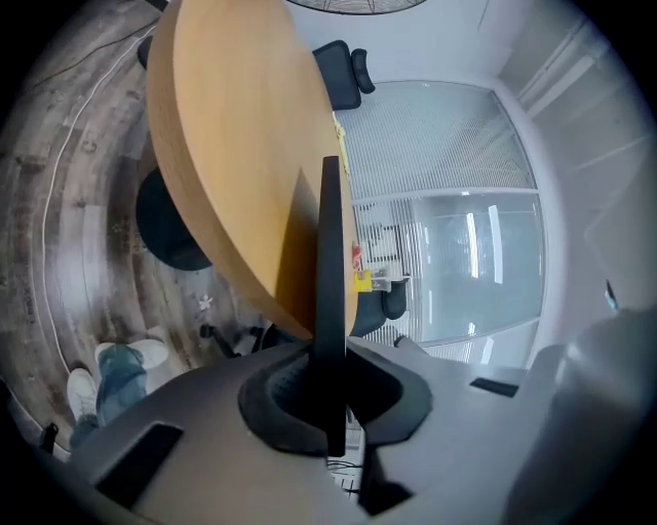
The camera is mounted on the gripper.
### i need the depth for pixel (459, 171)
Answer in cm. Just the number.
79.9

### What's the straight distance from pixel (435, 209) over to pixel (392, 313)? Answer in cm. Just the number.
74.5

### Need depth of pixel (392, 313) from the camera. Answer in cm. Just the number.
88.9

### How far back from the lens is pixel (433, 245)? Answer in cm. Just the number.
92.4

